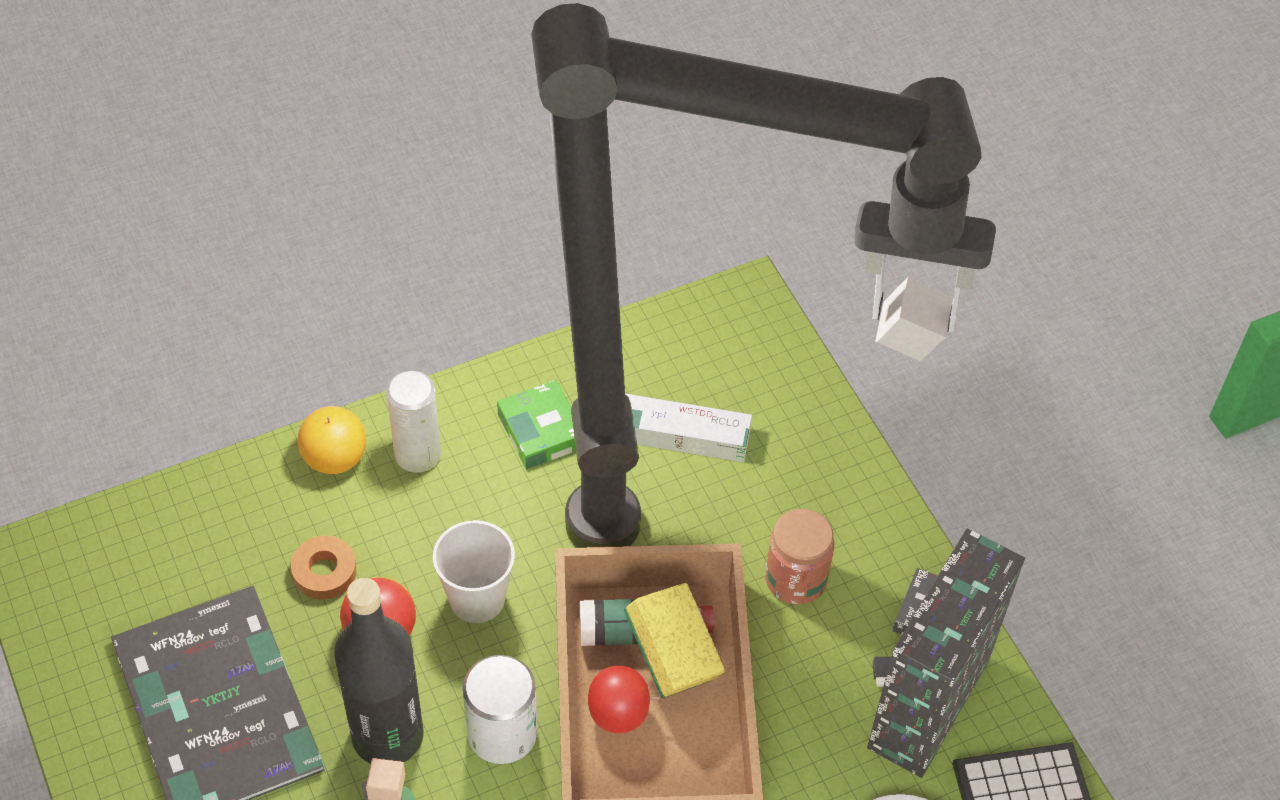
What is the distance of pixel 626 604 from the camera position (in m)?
2.21

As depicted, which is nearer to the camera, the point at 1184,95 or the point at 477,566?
the point at 477,566

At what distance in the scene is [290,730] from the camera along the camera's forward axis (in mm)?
2154

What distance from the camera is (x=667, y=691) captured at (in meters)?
2.14

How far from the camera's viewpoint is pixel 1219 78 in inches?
145.02

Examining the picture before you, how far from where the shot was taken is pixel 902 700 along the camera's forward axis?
6.736 ft

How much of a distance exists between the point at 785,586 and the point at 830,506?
14.5 centimetres

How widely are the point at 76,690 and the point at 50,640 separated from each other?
0.230 feet

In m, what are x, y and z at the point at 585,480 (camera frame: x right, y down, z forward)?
(-0.059, 0.087, 2.215)

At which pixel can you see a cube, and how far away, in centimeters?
(385, 780), 196.9 centimeters

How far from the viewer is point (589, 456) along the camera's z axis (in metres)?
2.14

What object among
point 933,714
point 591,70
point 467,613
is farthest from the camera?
point 467,613

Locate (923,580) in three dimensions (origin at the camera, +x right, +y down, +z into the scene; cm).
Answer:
(31.1, 19.8, 226.2)

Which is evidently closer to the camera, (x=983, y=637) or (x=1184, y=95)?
(x=983, y=637)

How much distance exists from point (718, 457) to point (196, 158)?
149.9 centimetres

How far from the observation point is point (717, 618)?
225.2 cm

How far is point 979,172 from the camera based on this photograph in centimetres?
354.1

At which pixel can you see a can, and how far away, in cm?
(414, 421), 226.4 cm

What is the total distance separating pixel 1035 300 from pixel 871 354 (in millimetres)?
301
